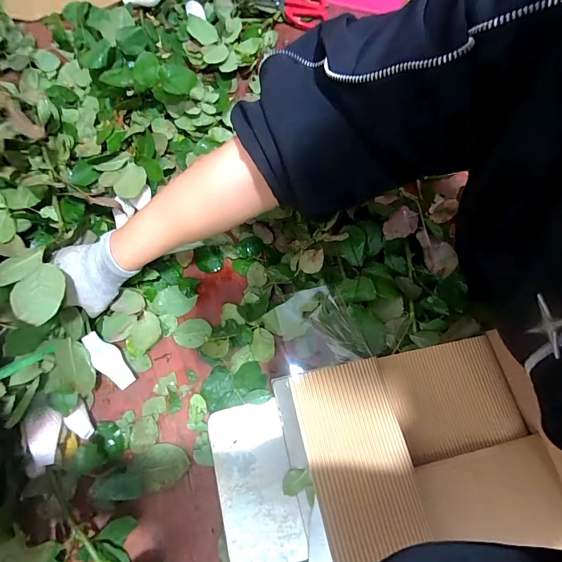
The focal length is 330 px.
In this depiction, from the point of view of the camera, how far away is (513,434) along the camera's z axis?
1.095ft

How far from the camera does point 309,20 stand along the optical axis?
0.677 metres

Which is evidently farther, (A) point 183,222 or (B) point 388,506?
(A) point 183,222

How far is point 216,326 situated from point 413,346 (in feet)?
0.839

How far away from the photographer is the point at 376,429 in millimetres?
273

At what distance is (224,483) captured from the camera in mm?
394

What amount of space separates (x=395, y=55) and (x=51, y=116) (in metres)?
0.584

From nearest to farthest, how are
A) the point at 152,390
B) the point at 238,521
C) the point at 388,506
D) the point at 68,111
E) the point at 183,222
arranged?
the point at 388,506 < the point at 183,222 < the point at 238,521 < the point at 152,390 < the point at 68,111

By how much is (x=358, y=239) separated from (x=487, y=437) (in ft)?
0.773

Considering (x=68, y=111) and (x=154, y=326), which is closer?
(x=154, y=326)

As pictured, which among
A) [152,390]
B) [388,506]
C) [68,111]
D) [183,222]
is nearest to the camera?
[388,506]

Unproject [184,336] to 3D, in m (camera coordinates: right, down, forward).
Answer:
(-0.135, 0.077, 0.459)

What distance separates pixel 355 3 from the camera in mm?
694

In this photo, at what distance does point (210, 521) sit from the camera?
1.305ft

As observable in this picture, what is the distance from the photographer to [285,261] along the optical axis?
496 millimetres

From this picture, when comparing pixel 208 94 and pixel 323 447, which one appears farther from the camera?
pixel 208 94

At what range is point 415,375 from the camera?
0.347 metres

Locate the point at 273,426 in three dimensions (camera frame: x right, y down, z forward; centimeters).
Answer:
(-1.1, 18.3, 42.0)

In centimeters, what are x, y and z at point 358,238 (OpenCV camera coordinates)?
(8.9, -5.0, 39.6)

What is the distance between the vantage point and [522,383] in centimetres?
34.6

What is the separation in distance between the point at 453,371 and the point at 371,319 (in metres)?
0.101

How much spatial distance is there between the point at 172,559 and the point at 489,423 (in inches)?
14.91

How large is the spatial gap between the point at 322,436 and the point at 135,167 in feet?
1.388
